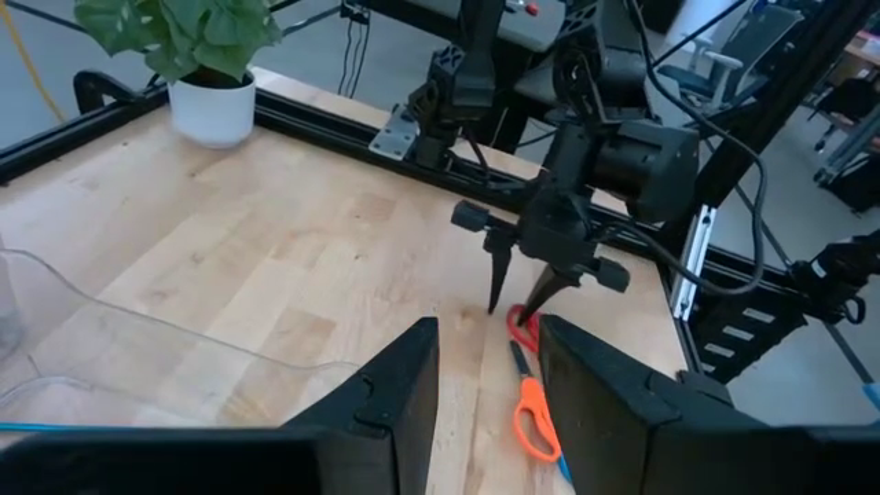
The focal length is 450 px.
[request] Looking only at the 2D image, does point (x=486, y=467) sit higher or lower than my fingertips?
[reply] lower
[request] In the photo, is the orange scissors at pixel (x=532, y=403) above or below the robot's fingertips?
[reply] below
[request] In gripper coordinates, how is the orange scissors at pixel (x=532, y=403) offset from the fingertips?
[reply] 0.067 meters right, 0.204 meters down and 0.225 meters forward
